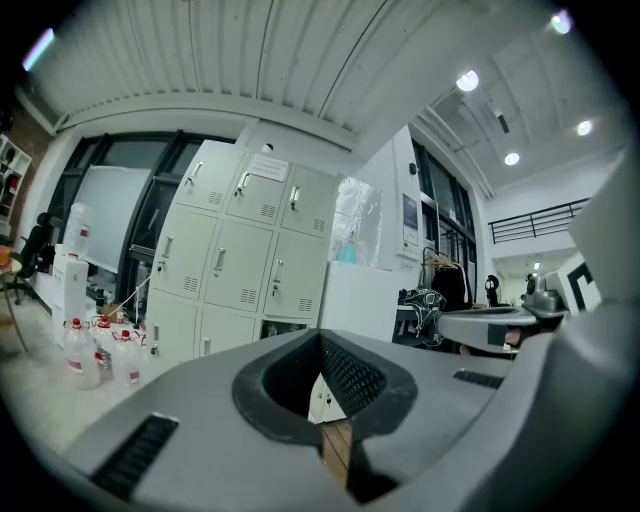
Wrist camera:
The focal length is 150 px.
Question: How far from the spot at (218,367) is the spot at (217,373) in centimeters?
Answer: About 0.5 centimeters.

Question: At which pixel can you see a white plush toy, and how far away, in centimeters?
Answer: I don't see any white plush toy in this image.

Question: Locate any lockers and estimate the distance from the camera (centimeters).
Answer: (245,251), 65.4 centimeters

